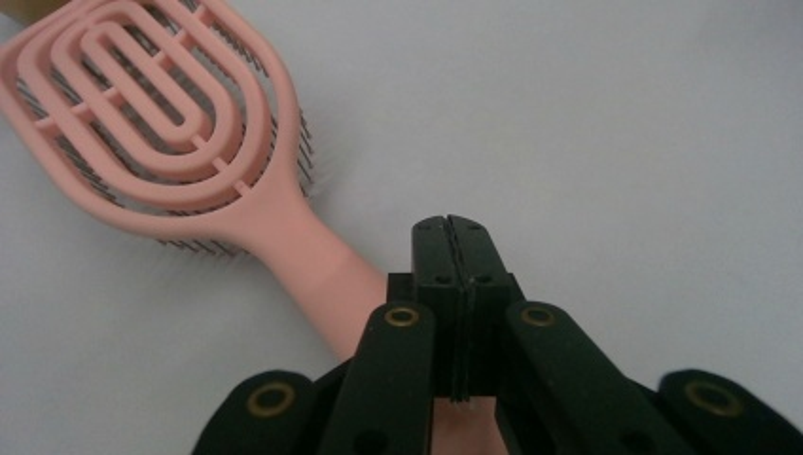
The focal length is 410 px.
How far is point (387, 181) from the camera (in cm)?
15.1
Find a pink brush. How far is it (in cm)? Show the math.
Location: (148, 103)
Opposite edges: (157, 238), (267, 44)
Size in pixels = √((267 - 157)² + (238 - 44)²) = 223 px
Physical size ≈ 7.0 cm
Distance from the camera = focal length × physical size / size in pixels = 410 × 7.0 / 223 = 12.9 cm
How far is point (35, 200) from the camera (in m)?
0.148
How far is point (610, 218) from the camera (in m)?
0.145
